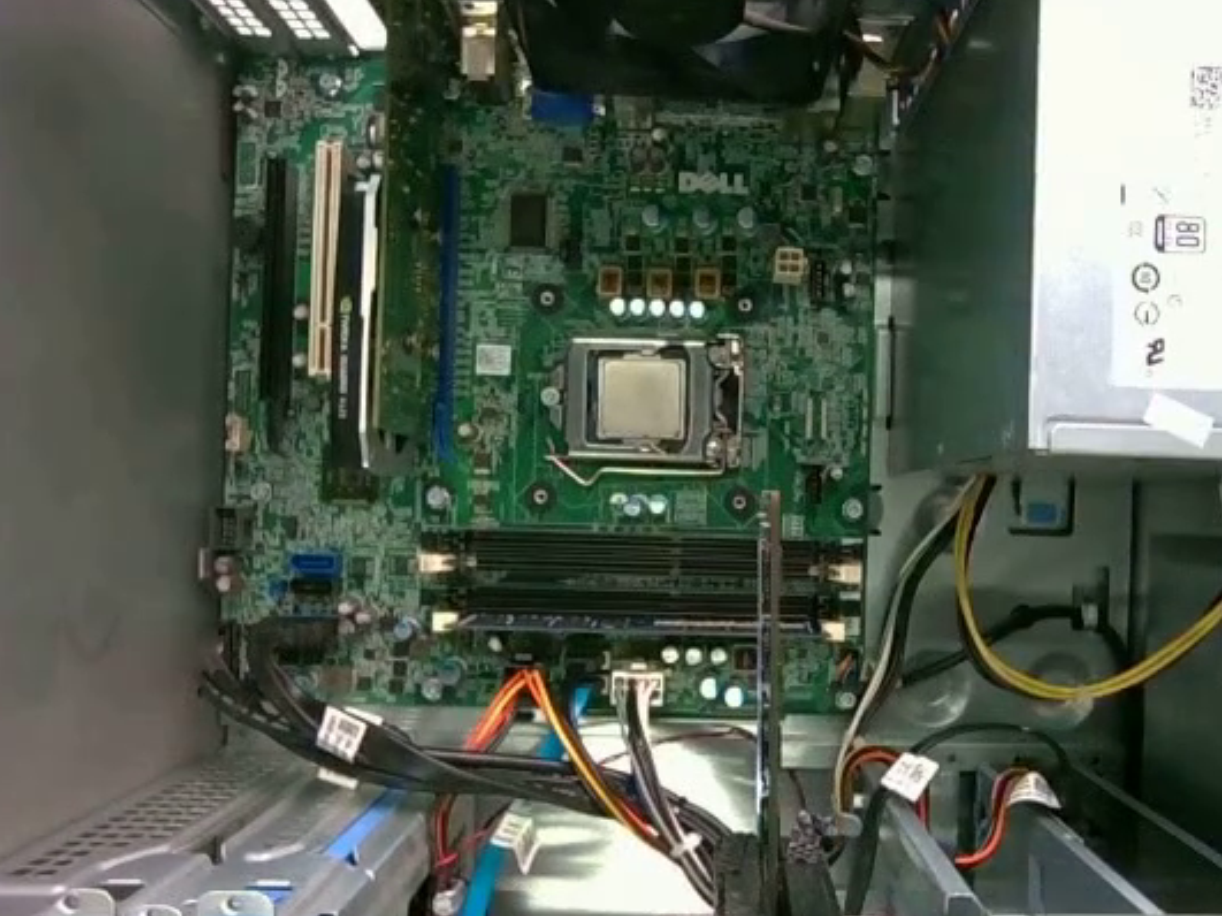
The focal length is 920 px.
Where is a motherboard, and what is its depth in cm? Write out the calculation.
Position in the image: (548, 332)
Edges: (232, 337), (870, 385)
Apparent size = √((870 - 232)² + (385 - 337)²) = 640 px
Real size ≈ 24.3 cm
Distance = focal length · real size / apparent size = 920 · 24.3 / 640 = 34.9 cm
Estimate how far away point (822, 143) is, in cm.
34.9
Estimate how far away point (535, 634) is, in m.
0.34
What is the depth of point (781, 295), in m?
0.35
